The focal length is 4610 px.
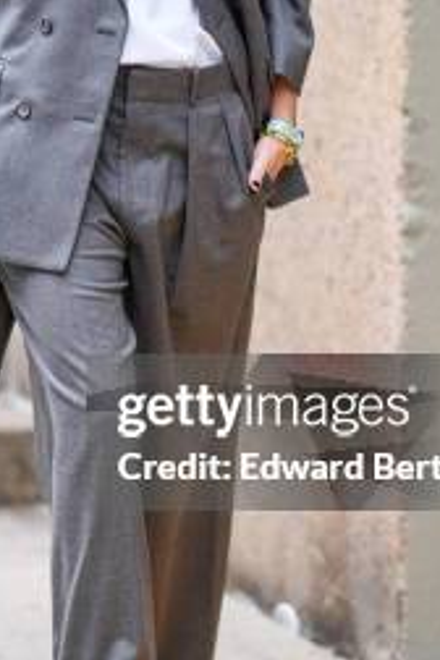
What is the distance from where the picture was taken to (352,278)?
8980mm

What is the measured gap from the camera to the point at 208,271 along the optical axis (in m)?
7.49

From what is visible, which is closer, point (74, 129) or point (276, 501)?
point (74, 129)

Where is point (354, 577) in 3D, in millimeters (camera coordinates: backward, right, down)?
(-9094, 265, 487)

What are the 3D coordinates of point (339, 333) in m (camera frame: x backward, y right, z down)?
(-9.07, 0.23, 0.01)

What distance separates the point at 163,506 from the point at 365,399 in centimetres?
134

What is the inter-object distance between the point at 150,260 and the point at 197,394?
31 cm

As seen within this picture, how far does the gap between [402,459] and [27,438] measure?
92.9 inches

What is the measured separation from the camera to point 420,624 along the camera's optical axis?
8.81m

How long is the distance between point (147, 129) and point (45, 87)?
0.18 m

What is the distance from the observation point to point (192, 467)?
769cm

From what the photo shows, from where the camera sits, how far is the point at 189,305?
24.7 ft

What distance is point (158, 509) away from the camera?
7.61 metres

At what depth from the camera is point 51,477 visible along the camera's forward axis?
7460mm

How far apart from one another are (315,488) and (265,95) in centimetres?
183

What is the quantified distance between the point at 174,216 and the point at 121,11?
34 centimetres

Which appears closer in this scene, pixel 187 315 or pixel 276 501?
pixel 187 315

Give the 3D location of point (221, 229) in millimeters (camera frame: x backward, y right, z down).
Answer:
(-7458, 2, -163)

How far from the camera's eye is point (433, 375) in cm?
871

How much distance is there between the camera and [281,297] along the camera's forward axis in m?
9.50
